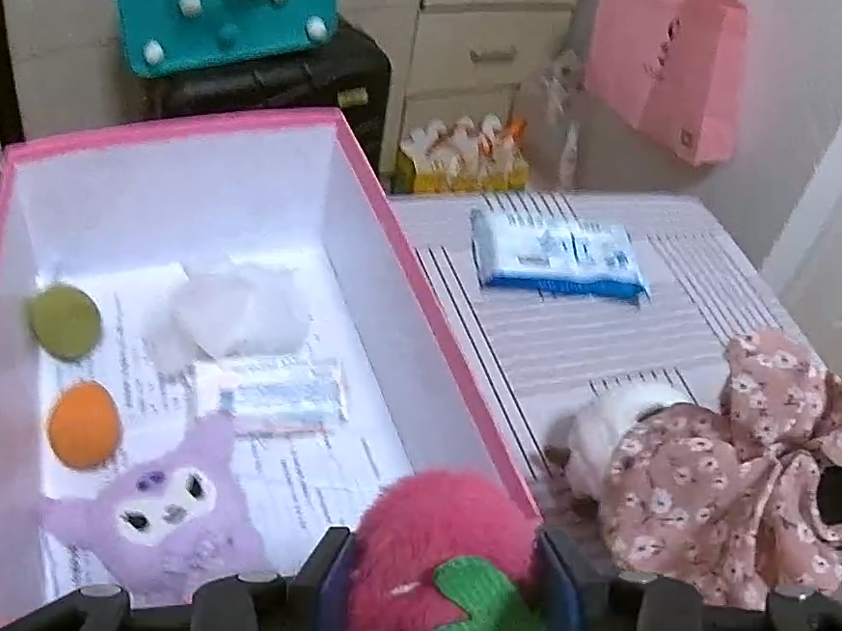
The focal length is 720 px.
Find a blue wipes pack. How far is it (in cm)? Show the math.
Location: (558, 251)
Opposite edges: (472, 245), (640, 264)
Size in pixels = √((640 - 472)² + (264 - 245)²) = 169 px
True size ≈ 12.3 cm
Distance = focal length · true size / size in pixels = 720 · 12.3 / 169 = 52.4 cm
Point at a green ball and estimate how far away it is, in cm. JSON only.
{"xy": [62, 323], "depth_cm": 37.4}
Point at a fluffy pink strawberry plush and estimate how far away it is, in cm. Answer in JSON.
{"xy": [433, 564], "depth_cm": 13.9}
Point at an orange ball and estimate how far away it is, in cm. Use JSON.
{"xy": [83, 425], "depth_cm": 33.2}
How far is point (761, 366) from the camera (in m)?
0.204
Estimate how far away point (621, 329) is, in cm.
49.9
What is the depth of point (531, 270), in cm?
49.1
